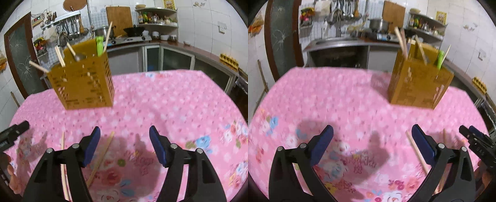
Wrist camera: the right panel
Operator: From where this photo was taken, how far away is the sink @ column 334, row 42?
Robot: Estimated at 723 mm.
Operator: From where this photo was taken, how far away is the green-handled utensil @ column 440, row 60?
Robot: Estimated at 214 mm.
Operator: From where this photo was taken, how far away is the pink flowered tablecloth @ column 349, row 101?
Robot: Estimated at 242 mm.
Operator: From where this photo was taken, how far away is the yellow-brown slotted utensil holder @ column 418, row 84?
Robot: Estimated at 205 mm.
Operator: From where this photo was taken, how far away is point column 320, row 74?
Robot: Estimated at 323 mm.
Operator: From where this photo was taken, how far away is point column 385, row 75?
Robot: Estimated at 362 mm.
